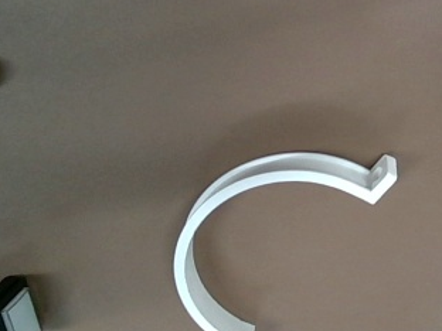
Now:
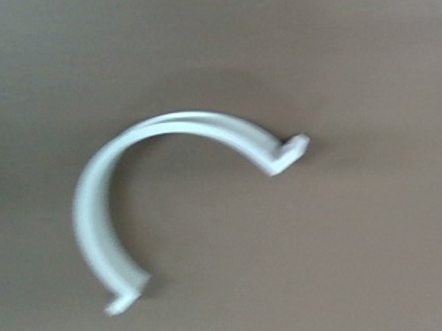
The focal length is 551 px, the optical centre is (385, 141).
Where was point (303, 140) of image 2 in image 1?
[393, 162]
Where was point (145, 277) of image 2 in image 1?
[252, 328]
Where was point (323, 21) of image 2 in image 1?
[391, 31]
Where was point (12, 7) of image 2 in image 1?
[51, 93]
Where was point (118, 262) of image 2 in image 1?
[224, 321]
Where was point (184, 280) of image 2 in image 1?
[293, 321]
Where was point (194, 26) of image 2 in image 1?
[252, 67]
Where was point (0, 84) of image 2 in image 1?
[59, 174]
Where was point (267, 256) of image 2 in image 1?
[372, 280]
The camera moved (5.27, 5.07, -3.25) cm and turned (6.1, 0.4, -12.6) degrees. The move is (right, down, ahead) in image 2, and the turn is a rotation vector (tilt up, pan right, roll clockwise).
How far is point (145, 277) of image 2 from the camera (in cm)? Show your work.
In image 1: (252, 328)
Lens distortion: small
Without the rotation = (252, 328) rotated by (-6.1, -0.4, 12.6) degrees = (197, 360)
Shift in y = 360 - 277 = 83 px
Pixels from centre = 360 - 141 = 219 px
Depth = (focal length * move down - pixels from centre * move ahead) / shift = (551 * 5.07 - 219 * (-3.25)) / 83 = (2793.57 - (-711.75)) / 83 = 3505.32 / 83 = 42.2 cm
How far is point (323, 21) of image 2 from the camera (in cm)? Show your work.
In image 1: (391, 31)
Lens distortion: small
Without the rotation = (391, 31) rotated by (-6.1, -0.4, 12.6) degrees = (404, 94)
Shift in x = 404 - 323 = 81 px
Pixels from centre = 404 - 385 = 19 px
Depth = (focal length * move right - pixels from centre * move ahead) / shift = (551 * 5.27 - 19 * (-3.25)) / 81 = (2903.77 - (-61.75)) / 81 = 2965.52 / 81 = 36.6 cm
